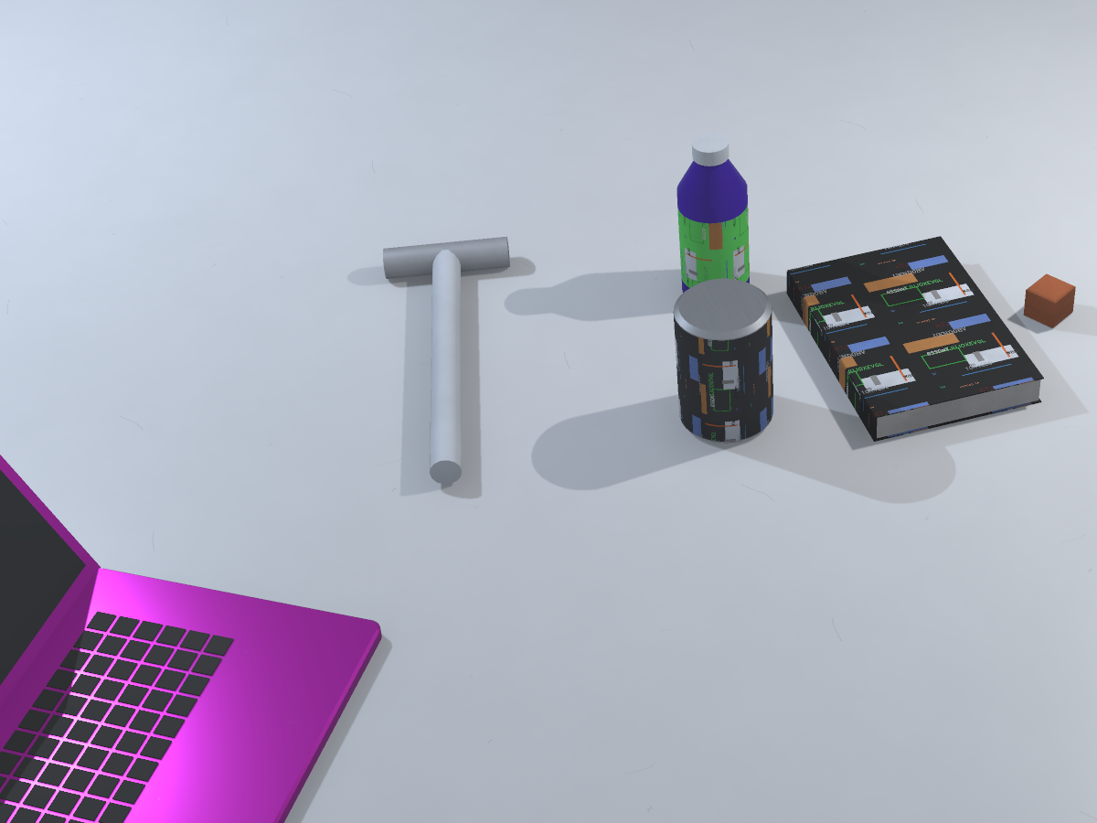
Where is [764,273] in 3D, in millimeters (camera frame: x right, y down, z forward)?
(187, -119, 1614)

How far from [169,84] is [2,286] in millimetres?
358

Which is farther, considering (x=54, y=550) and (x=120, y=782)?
(x=54, y=550)

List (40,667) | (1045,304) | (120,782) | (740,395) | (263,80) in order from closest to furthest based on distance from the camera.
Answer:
(120,782) → (40,667) → (740,395) → (1045,304) → (263,80)

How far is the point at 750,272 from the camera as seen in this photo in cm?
161.7

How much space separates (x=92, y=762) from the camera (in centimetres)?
124.8

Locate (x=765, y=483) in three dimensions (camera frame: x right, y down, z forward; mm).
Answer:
(164, 54, 1414)

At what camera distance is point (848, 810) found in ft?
3.866

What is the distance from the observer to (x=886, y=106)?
5.908ft

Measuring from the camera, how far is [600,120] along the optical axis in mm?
1829

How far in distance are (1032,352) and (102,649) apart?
29.90 inches

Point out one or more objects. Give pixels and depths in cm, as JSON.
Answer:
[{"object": "bottle", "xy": [712, 215], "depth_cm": 152.2}, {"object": "hammer", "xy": [446, 333], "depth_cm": 154.9}]

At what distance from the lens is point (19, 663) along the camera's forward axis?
1.316m

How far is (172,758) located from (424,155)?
75.1 cm

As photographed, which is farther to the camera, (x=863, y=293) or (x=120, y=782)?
(x=863, y=293)

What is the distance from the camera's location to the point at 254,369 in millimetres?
1576

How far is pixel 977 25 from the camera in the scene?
190.2cm

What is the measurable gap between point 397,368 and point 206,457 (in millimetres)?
178
